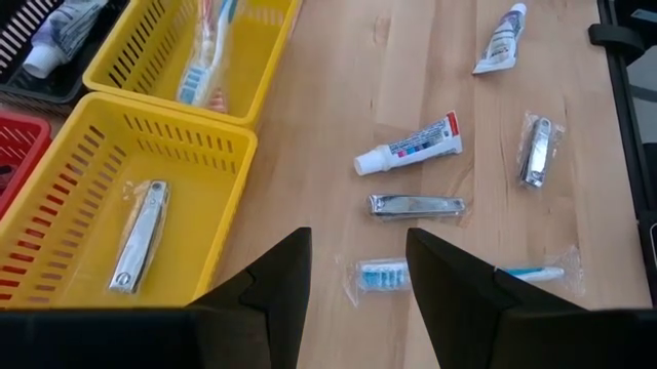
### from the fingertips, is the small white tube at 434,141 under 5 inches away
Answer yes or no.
no

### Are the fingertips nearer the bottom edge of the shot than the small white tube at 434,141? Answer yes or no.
yes

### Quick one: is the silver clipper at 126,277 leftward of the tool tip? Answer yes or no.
yes

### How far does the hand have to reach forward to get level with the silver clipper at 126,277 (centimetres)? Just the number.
7.9

